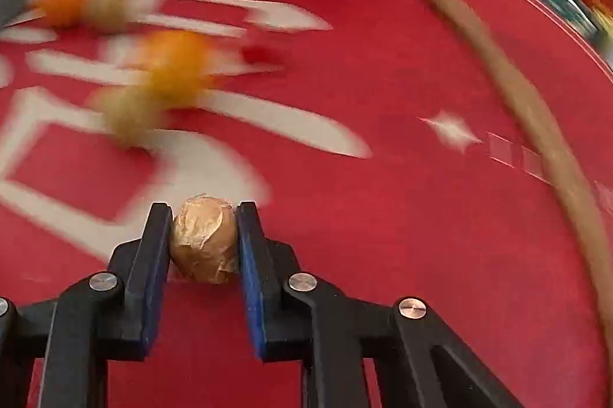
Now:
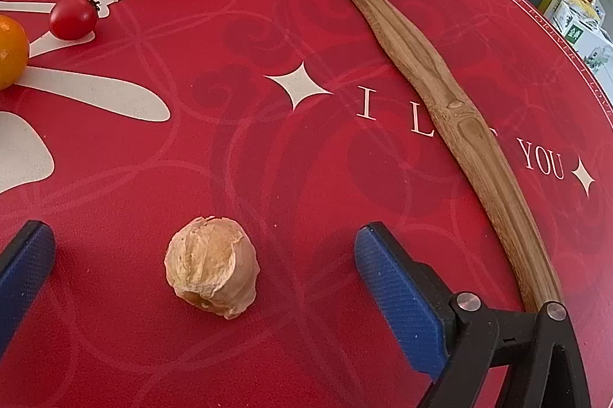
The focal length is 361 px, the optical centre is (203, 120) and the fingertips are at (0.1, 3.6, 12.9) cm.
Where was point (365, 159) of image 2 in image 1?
[508, 200]
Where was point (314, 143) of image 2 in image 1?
[474, 184]
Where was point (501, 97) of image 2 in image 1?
[587, 148]
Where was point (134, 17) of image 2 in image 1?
[301, 50]
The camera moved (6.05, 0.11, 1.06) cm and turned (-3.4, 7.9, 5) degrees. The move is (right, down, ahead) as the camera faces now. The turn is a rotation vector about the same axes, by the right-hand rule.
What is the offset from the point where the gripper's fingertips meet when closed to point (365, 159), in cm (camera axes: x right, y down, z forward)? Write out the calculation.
In image 1: (508, 200)
Lens distortion: too large to triangulate
Estimated depth ≈ 12.9 cm
Right of the camera ≈ 6.3 cm
Down from the camera ≈ 1.5 cm
Offset = (right, down, depth) - fingertips = (6.3, 1.5, 12.9) - (0.1, 3.6, 12.9) = (6.2, -2.1, 0.0) cm
If I closed now, would that point be between the fingertips? no
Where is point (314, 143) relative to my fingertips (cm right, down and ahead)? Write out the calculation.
In image 1: (474, 184)
Lens distortion: too large to triangulate
Estimated depth ≈ 13.4 cm
Right of the camera ≈ 4.3 cm
Down from the camera ≈ 0.9 cm
Offset = (right, down, depth) - fingertips = (4.3, 0.9, 13.4) - (0.1, 3.6, 12.9) = (4.2, -2.7, 0.5) cm
If I closed now, would that point be between the fingertips? no
